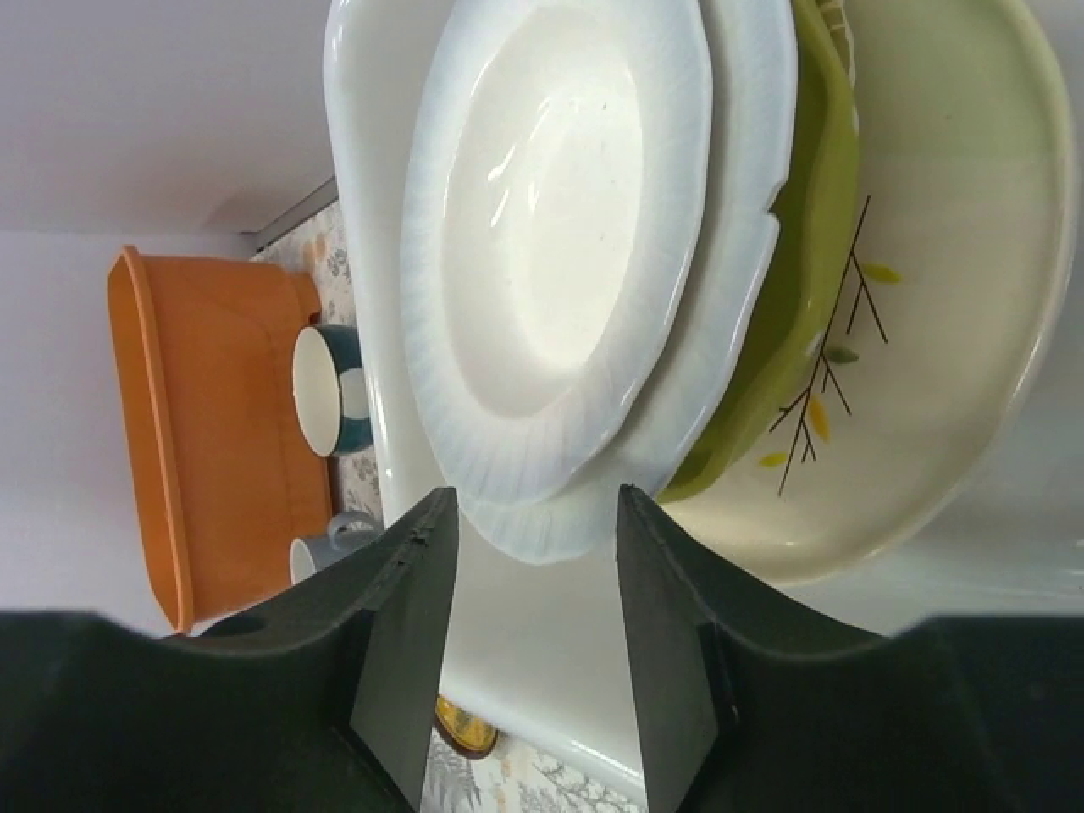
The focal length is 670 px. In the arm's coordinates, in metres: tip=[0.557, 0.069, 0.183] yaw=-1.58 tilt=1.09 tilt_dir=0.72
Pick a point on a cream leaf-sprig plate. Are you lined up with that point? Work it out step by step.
Cream leaf-sprig plate: at (923, 341)
Where the gripper would land if it went straight down: (688, 467)
Offset right in the image ≈ 0.039 m
Offset up in the image ≈ 0.034 m
Image right, in the arm's axes = (cos(yaw), sin(yaw)) = (cos(-1.58), sin(-1.58)) = (-0.009, -1.000)
Image up, in the arm's axes = (-sin(yaw), cos(yaw)) = (1.000, -0.009)
Move = offset right * image right + offset up * image up = 0.039 * (-0.009, -1.000) + 0.034 * (1.000, -0.009) = (0.034, -0.039) m
Target = tip + move = (0.557, 0.069) + (0.034, -0.039) = (0.591, 0.030) m
Length of the move = sqrt(0.034^2 + (-0.039)^2) = 0.052 m
Lined up (within 0.02 m)? 0.052 >= 0.02, so no
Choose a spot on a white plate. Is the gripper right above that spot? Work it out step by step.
White plate: at (561, 222)
Where the gripper would land if it went straight down: (688, 467)
Offset right in the image ≈ -0.066 m
Offset up in the image ≈ 0.072 m
Image right, in the arm's axes = (cos(yaw), sin(yaw)) = (cos(-1.58), sin(-1.58)) = (-0.009, -1.000)
Image up, in the arm's axes = (-sin(yaw), cos(yaw)) = (1.000, -0.009)
Move = offset right * image right + offset up * image up = -0.066 * (-0.009, -1.000) + 0.072 * (1.000, -0.009) = (0.073, 0.065) m
Target = tip + move = (0.557, 0.069) + (0.073, 0.065) = (0.630, 0.134) m
Length of the move = sqrt(0.073^2 + 0.065^2) = 0.098 m
Lined up (within 0.02 m)? 0.098 >= 0.02, so no
